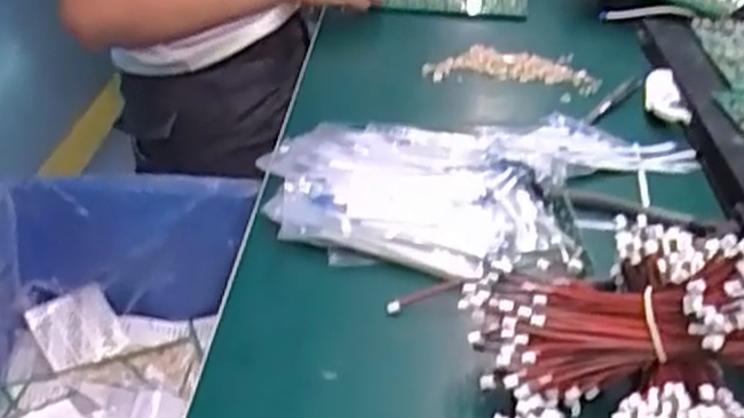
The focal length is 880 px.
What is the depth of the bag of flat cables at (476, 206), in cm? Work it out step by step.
Opposite edges: (276, 189), (695, 168)
Physical size: about 31.4 cm
Apparent size = sqrt((695 - 276)^2 + (189 - 168)^2) = 420 px
Depth = focal length * physical size / apparent size = 880 * 31.4 / 420 = 65.8 cm
